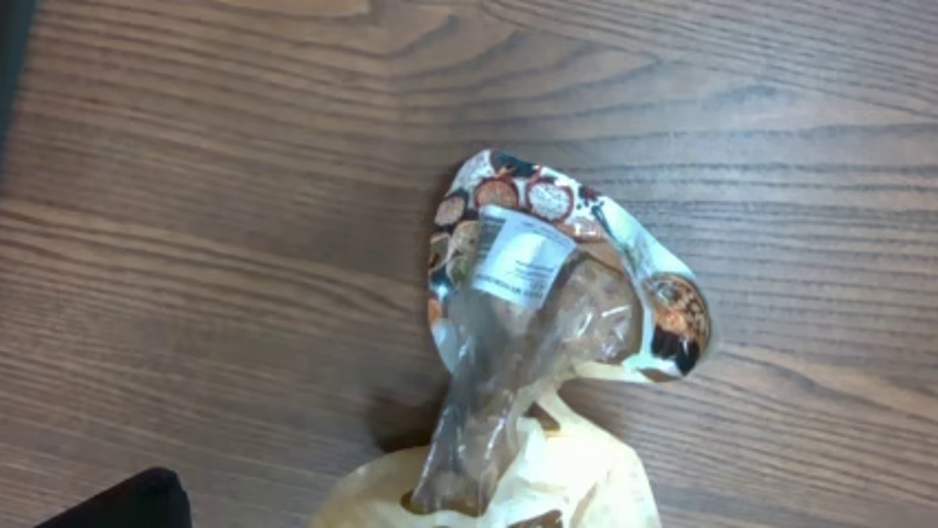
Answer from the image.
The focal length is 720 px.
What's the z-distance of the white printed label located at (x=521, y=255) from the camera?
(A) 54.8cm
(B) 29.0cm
(B)

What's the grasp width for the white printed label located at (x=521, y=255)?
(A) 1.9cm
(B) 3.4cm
(B)

